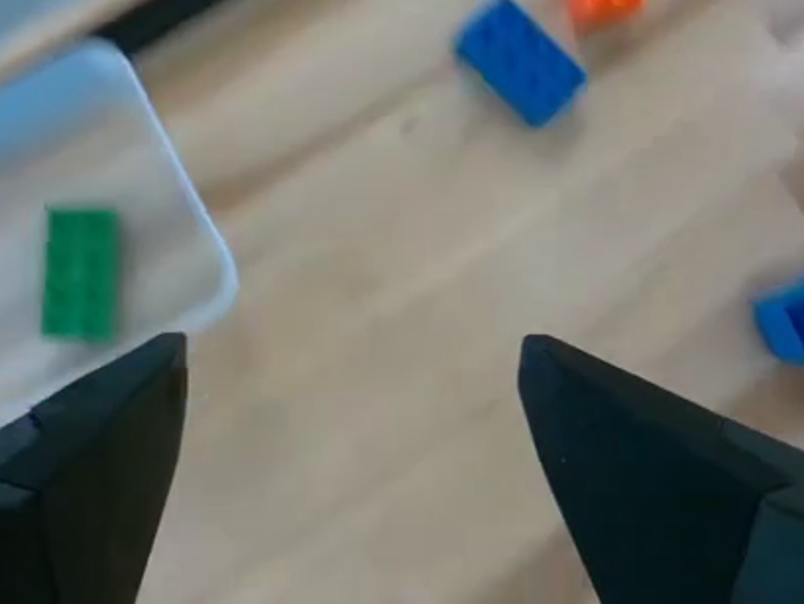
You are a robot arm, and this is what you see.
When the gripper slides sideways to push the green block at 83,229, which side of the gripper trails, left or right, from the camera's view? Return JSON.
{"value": "right"}

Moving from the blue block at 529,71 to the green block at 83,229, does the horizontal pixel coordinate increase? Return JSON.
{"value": "no"}

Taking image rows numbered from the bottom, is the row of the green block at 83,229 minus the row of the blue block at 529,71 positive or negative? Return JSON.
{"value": "negative"}

